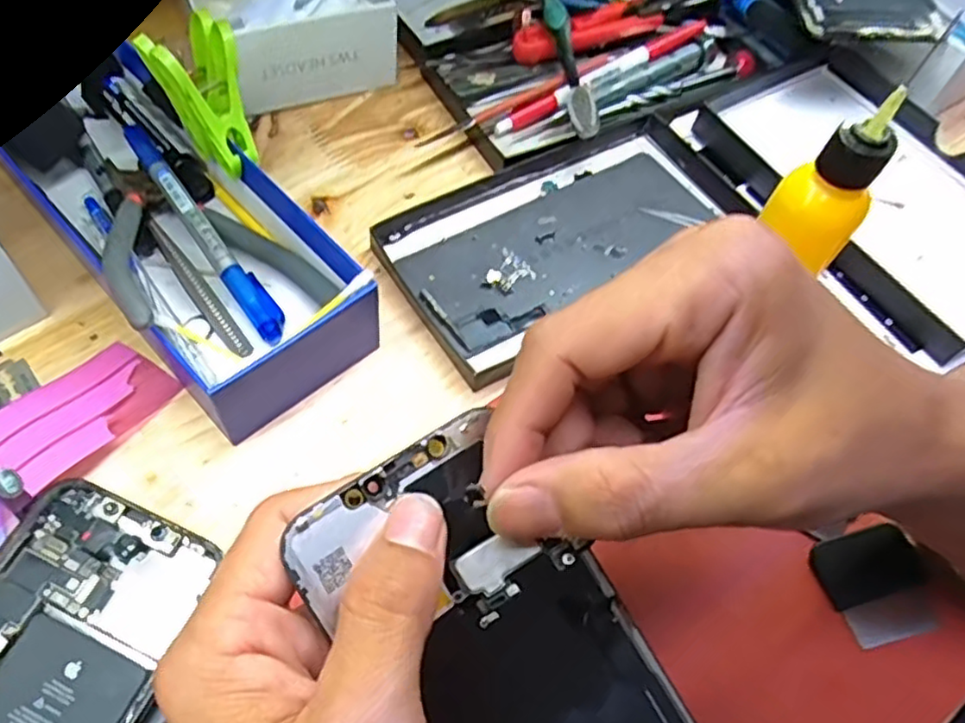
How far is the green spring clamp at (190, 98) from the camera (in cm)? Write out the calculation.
Endpoints: (148, 37), (235, 178)
True span ≈ 7.2 cm
Apparent span = √((235 − 148)² + (178 − 37)²) = 166 px
Focal length ≈ 670 px
Distance = focal length × true span / apparent span = 670 × 7.2 / 166 = 29.1 cm
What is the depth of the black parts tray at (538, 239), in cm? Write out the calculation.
Endpoints: (419, 319), (681, 142)
True span ≈ 15.7 cm
Apparent span = √((681 − 419)² + (319 − 142)²) = 316 px
Distance = focal length × true span / apparent span = 670 × 15.7 / 316 = 33.3 cm
